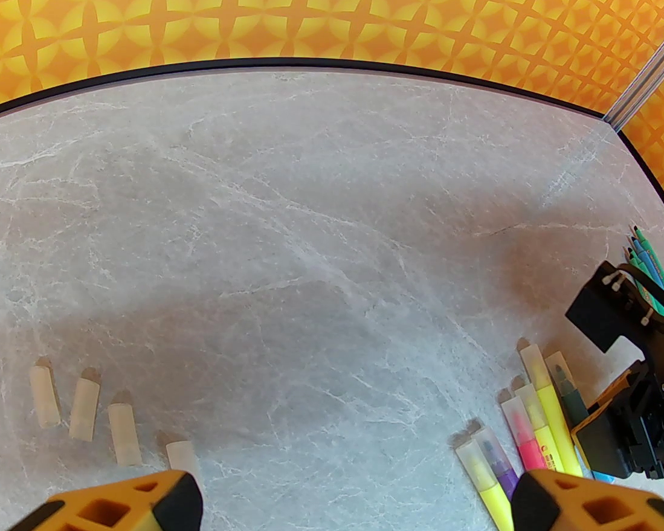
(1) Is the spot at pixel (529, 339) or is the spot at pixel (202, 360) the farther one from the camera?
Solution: spot at pixel (529, 339)
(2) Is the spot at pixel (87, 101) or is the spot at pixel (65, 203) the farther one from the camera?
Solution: spot at pixel (87, 101)
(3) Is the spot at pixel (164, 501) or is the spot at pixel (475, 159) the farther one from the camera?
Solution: spot at pixel (475, 159)
